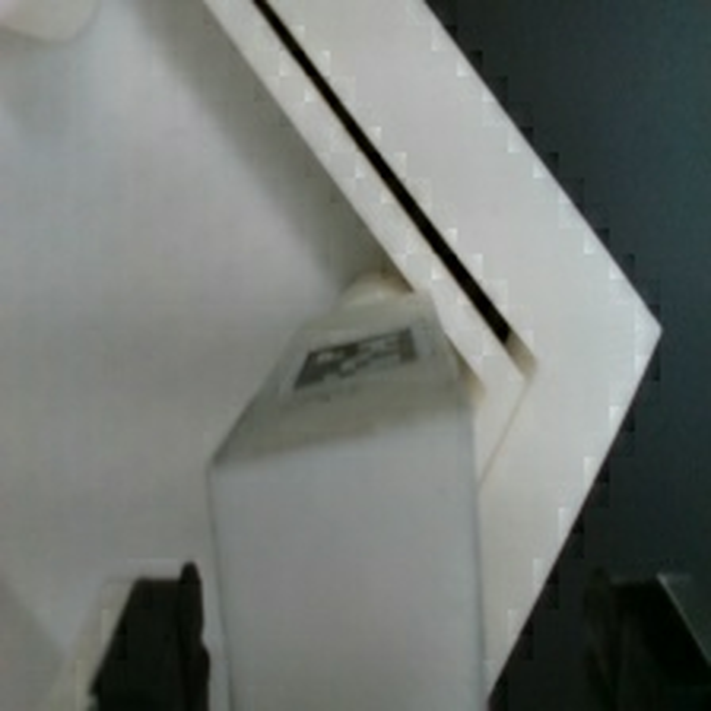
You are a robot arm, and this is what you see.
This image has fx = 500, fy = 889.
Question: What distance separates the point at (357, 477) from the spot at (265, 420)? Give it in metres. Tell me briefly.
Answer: ~0.017 meters

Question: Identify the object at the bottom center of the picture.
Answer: It is a white block-shaped piece with a black-and-white printed tag on its slanted end.

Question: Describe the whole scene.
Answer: A white block-shaped piece with a printed marker sits by the corner of a white frame that has a dark slot along one side. A pale surface fills the left, and a dark grey background lies beyond the frame on the right. Dark, blurry gripper fingers show at the bottom left and bottom right.

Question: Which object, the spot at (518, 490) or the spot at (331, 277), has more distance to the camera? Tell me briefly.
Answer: The spot at (331, 277), by depth.

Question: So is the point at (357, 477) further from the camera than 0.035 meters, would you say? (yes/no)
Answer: yes

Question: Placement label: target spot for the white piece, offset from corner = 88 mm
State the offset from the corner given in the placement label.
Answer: 88 mm

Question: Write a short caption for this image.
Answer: Tagged white piece near a frame corner

